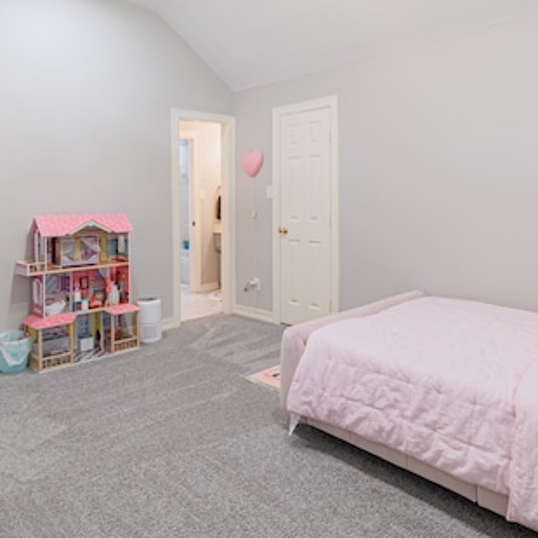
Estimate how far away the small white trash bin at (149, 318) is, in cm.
416.8
